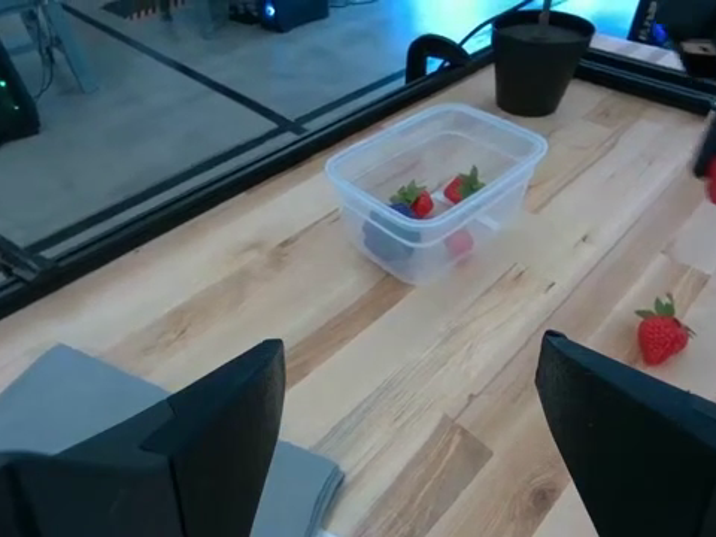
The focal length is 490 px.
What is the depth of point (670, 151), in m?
0.554
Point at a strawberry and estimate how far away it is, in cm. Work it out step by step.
Position in the image: (664, 334)
Endpoints: (639, 343), (677, 320)
Span in pixels = √((677 − 639)² + (343 − 320)²) = 44 px
Real span ≈ 3.0 cm
Distance from the camera = focal length × real span / span in pixels = 490 × 3.0 / 44 = 33.4 cm
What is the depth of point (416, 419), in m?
0.326
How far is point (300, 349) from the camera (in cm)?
37.0
